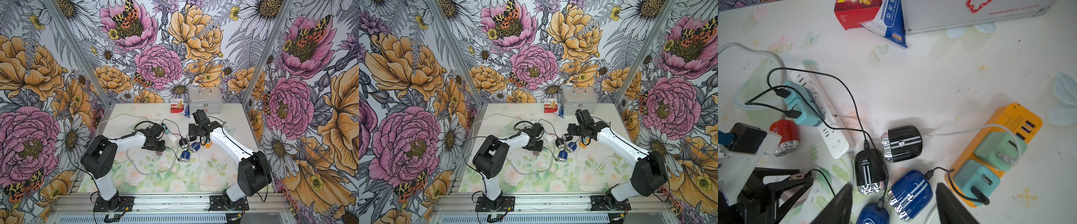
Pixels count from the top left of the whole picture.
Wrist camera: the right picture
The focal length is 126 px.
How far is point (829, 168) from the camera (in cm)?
26.8
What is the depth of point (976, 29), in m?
0.249
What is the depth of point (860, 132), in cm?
26.7
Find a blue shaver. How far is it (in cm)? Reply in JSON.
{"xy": [912, 192], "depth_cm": 20.1}
